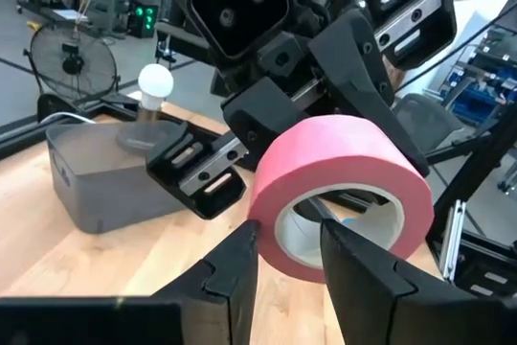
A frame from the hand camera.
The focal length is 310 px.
Operator: What's the left/right, up/down, in/out move that gets the jaws onto the red tape roll at [334, 153]?
Robot: Right 0.013 metres, up 0.030 metres, back 0.006 metres
